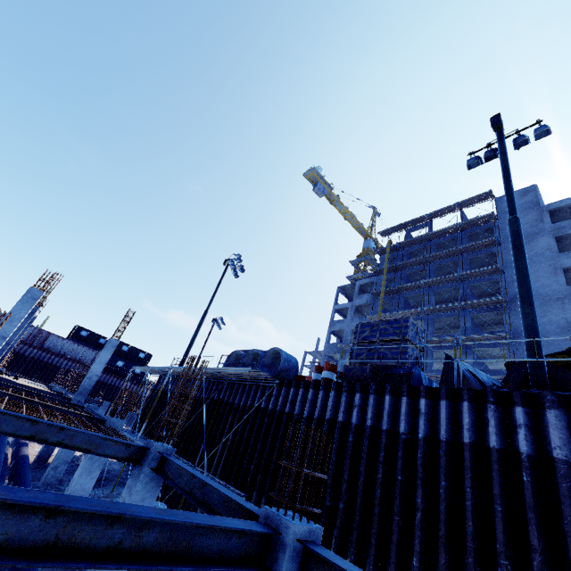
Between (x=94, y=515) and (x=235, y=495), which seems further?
(x=235, y=495)

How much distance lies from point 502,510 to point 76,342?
1915 inches

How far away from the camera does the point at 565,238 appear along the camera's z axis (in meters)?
30.1

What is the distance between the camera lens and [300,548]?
3.50m

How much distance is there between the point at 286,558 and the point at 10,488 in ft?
9.60

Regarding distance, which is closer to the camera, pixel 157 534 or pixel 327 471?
pixel 157 534

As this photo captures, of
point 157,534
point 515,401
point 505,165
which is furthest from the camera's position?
point 505,165

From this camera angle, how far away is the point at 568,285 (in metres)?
30.0

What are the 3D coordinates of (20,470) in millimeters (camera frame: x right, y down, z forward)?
(-10764, 7533, 11617)

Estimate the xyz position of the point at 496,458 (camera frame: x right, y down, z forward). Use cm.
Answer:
(432, 354, 585)

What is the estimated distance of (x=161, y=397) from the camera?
19.7 metres

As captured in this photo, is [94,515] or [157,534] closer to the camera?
[94,515]

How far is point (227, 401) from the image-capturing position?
45.3ft

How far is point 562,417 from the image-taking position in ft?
18.2

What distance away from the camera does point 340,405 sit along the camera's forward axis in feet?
30.4

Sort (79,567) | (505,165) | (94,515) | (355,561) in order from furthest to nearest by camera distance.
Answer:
1. (505,165)
2. (355,561)
3. (94,515)
4. (79,567)

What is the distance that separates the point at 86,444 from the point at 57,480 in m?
10.3

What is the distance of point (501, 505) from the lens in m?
5.45

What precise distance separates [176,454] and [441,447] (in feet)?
41.6

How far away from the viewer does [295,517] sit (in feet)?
12.8

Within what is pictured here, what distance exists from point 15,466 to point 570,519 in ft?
60.5

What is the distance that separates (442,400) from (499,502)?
6.90ft

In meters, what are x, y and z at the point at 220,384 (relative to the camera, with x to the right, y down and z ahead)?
(-3.38, 5.20, 14.93)
